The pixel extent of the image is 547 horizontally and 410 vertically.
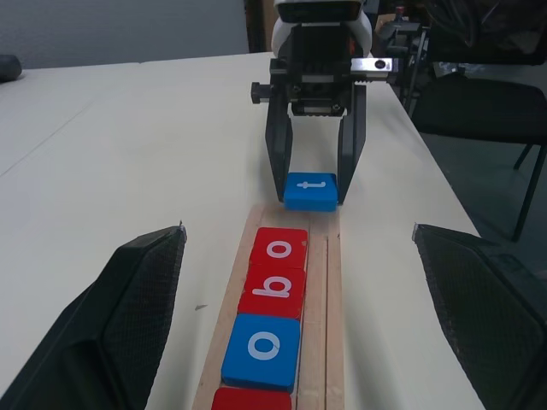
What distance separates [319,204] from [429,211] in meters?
0.079

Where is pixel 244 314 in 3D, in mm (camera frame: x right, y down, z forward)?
(-13, 48, 151)

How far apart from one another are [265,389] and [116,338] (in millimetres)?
83

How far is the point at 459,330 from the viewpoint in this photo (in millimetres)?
81

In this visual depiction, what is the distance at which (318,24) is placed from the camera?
0.196 metres

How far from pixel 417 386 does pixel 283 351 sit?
5.6 centimetres

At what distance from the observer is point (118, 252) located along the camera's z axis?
3.03 inches

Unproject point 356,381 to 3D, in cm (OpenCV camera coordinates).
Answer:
(3.4, 7.2, 13.9)

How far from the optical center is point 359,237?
0.675 ft

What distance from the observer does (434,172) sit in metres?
0.255

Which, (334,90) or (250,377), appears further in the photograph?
(334,90)

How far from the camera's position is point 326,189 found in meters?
0.202

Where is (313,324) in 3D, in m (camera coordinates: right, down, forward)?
(0.018, 0.052, 0.151)

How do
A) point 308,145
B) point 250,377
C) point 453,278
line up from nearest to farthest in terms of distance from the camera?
point 453,278 < point 250,377 < point 308,145

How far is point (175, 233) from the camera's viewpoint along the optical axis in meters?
0.096

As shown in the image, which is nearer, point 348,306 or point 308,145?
point 348,306

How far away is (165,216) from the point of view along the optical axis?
234mm

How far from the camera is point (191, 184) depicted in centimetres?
26.2

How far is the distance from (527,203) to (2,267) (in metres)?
1.387

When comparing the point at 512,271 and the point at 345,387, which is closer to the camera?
the point at 512,271

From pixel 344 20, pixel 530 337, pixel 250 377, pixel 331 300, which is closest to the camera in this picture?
pixel 530 337

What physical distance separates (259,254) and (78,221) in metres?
0.143

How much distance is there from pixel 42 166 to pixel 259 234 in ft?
0.788
